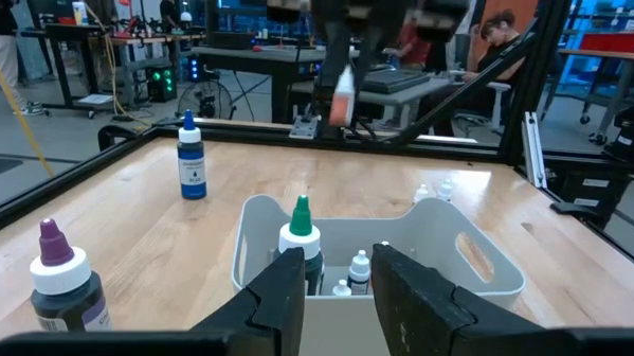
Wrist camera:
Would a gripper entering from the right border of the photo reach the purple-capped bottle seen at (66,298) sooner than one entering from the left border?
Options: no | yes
no
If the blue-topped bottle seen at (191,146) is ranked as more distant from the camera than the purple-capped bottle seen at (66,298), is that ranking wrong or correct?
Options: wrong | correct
correct
